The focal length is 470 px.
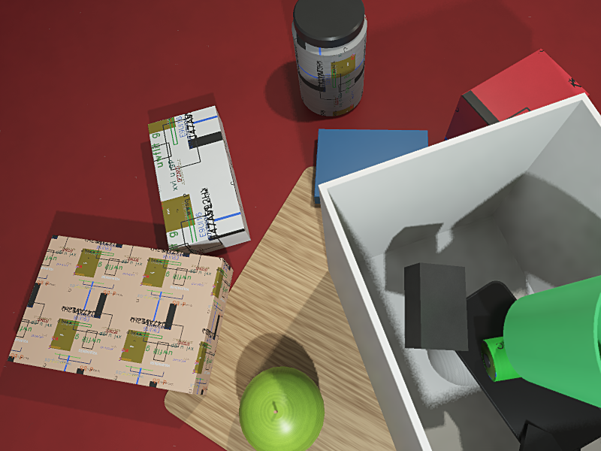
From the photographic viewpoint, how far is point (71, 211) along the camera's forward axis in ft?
1.927

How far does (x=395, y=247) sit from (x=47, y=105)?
0.509 metres

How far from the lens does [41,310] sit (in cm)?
48.9

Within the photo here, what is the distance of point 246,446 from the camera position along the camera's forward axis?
0.473 m

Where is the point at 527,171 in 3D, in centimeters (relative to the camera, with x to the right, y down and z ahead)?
(20.8, -5.0, 43.0)

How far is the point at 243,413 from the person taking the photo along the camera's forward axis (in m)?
0.425

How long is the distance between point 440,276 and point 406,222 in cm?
7.2

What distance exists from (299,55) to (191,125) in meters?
0.155

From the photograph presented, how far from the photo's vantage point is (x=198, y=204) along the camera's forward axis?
0.531 m

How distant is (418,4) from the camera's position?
2.150 ft

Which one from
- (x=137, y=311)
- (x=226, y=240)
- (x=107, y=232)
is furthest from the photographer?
(x=107, y=232)

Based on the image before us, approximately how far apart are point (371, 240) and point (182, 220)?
0.692ft

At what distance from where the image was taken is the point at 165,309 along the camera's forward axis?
0.478m

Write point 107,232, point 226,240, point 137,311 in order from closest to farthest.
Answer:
point 137,311, point 226,240, point 107,232

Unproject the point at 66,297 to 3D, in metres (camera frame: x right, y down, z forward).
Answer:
(-0.245, 0.075, 0.491)

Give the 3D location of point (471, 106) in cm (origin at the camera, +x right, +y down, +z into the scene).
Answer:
(15.1, -10.5, 41.5)

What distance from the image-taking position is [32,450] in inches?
19.34

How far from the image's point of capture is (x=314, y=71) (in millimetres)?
523

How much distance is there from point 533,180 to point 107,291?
1.414ft

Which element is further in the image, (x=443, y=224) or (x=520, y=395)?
(x=443, y=224)

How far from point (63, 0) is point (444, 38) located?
57.0 cm

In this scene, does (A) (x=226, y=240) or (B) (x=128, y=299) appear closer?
(B) (x=128, y=299)
